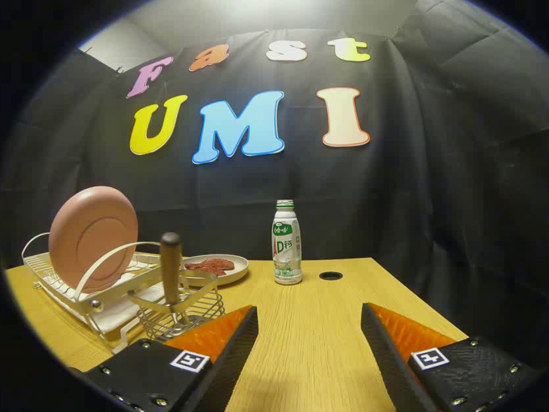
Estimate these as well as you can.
<question>How far from the camera would you say the spot at (160, 126) is? Give it in cm.</question>
<answer>76.7</answer>
<question>Find the depth of the counter @ (311, 346). Give it in cm.</question>
<answer>19.0</answer>
<question>Could you estimate how far the white bottle @ (286, 244) is from the camera? Give it in cm.</question>
<answer>41.0</answer>
